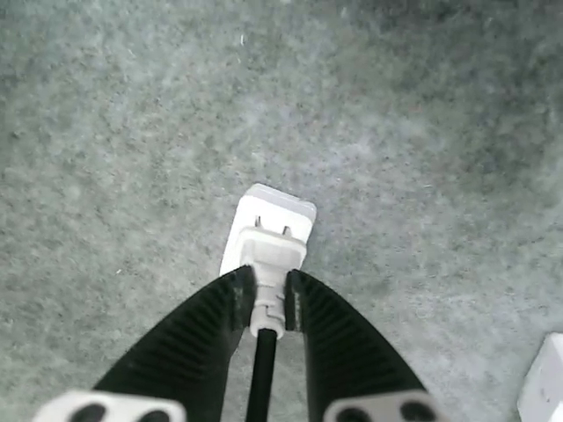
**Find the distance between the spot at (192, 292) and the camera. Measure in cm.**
19.2 cm

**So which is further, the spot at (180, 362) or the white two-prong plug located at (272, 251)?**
the white two-prong plug located at (272, 251)

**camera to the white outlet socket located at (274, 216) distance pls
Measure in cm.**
15.6 cm

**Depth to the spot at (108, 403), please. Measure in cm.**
7.0 cm

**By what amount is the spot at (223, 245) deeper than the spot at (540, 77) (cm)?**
4.5 cm

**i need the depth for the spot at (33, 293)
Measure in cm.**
20.7 cm

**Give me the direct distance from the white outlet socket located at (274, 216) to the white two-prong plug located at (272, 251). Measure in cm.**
1.6 cm

